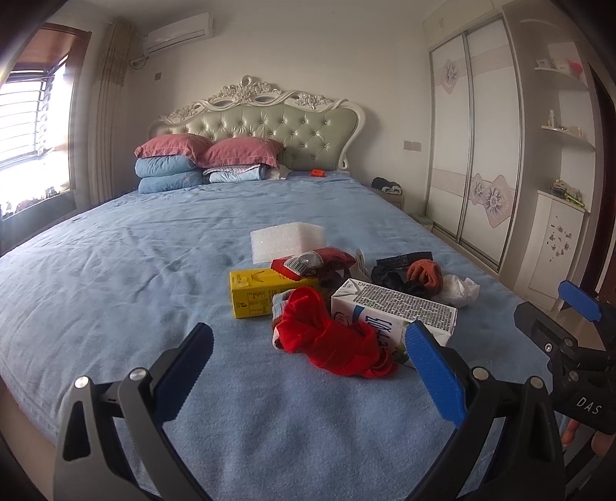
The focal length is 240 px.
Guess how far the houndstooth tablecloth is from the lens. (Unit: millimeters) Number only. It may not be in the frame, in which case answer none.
none
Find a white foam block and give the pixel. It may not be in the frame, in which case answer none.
(287, 241)
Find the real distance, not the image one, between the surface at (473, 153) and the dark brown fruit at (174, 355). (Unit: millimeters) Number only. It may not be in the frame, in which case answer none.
none
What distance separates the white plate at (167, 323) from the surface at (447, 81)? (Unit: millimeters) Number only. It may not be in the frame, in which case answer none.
none
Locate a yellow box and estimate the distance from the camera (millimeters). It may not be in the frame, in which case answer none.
(262, 293), 246 mm
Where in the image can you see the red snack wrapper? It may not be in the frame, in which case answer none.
(312, 264)
